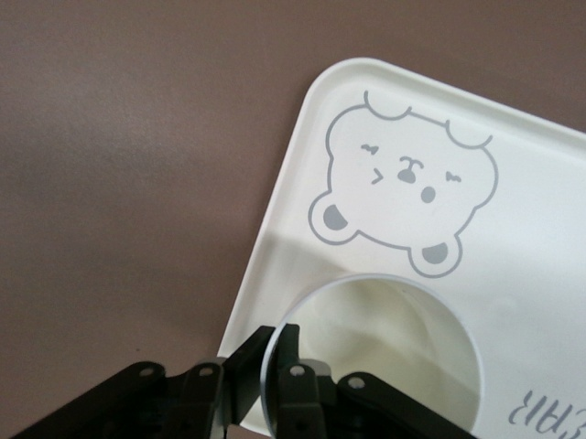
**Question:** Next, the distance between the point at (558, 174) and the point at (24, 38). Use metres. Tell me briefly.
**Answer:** Just about 0.323 m.

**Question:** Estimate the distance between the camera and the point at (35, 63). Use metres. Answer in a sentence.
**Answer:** It's 0.207 m away.

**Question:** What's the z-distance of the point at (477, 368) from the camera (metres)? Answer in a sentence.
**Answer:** Its depth is about 0.142 m.

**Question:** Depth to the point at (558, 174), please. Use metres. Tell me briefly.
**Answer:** Estimated at 0.207 m.

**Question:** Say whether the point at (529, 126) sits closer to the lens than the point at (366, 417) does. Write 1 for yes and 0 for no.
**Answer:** 0

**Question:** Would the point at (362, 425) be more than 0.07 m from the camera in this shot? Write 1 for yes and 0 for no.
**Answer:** 1

